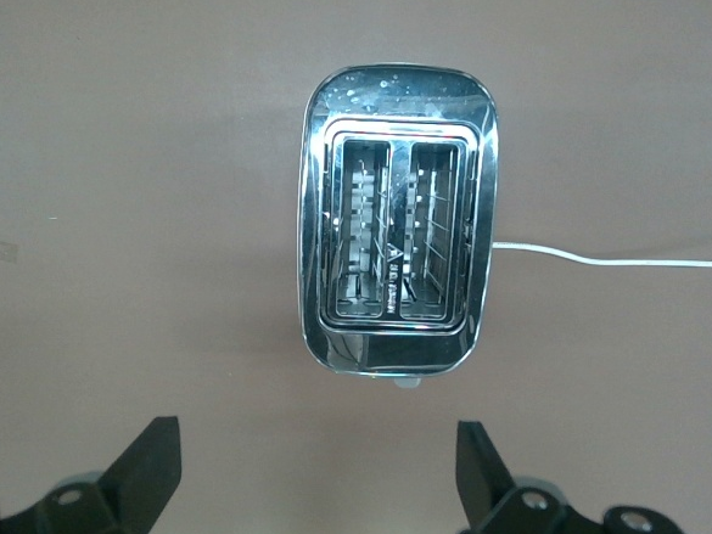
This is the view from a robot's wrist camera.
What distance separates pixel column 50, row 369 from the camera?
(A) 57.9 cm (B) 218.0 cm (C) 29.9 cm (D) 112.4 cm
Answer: A
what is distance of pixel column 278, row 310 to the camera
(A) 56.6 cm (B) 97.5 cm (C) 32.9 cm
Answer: A
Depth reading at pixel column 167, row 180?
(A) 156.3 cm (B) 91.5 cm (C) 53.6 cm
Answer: C
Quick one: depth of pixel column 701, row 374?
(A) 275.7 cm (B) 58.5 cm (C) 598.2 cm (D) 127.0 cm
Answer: B
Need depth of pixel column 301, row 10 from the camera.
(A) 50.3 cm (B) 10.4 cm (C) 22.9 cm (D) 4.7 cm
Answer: A
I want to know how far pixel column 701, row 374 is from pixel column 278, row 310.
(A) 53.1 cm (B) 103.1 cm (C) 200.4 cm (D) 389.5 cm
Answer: A
